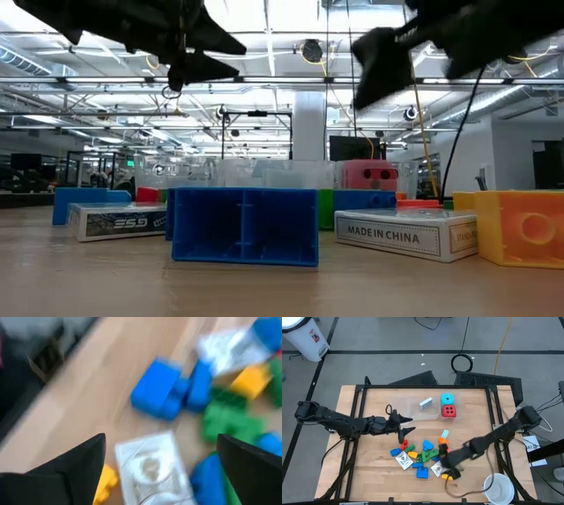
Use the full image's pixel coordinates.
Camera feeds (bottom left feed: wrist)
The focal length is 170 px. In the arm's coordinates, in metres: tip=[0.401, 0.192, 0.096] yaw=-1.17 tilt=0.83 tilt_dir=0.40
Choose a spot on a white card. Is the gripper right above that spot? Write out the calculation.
White card: pixel (154, 466)
Going straight down, the gripper lands at: (156, 462)
Gap right in the image ≈ -0.002 m
Gap up in the image ≈ -0.003 m
Image right, in the arm's axes = (cos(yaw), sin(yaw)) = (cos(-1.17), sin(-1.17)) = (0.390, -0.921)
Image up, in the arm's axes = (-sin(yaw), cos(yaw)) = (0.921, 0.390)
Move = gap right · image right + gap up · image up = -0.002 · (0.390, -0.921) + (-0.003) · (0.921, 0.390) = (-0.004, 0.001) m
Target = tip + move = (0.401, 0.192) + (-0.004, 0.001) = (0.397, 0.193) m
Distance to move = √((-0.004)² + 0.001²) = 0.004 m
Lined up (within 0.02 m)? 0.004 < 0.02, so yes
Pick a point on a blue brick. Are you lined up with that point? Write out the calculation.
Blue brick: pixel (158, 387)
Going straight down, the gripper lands at: (156, 462)
Gap right in the image ≈ 0.003 m
Gap up in the image ≈ 0.079 m
Image right, in the arm's axes = (cos(yaw), sin(yaw)) = (cos(-1.17), sin(-1.17)) = (0.390, -0.921)
Image up, in the arm's axes = (-sin(yaw), cos(yaw)) = (0.921, 0.390)
Move = gap right · image right + gap up · image up = 0.003 · (0.390, -0.921) + 0.079 · (0.921, 0.390) = (0.074, 0.028) m
Target = tip + move = (0.401, 0.192) + (0.074, 0.028) = (0.475, 0.220) m
Distance to move = √(0.074² + 0.028²) = 0.079 m
Lined up (within 0.02 m)? 0.079 ≥ 0.02, so no
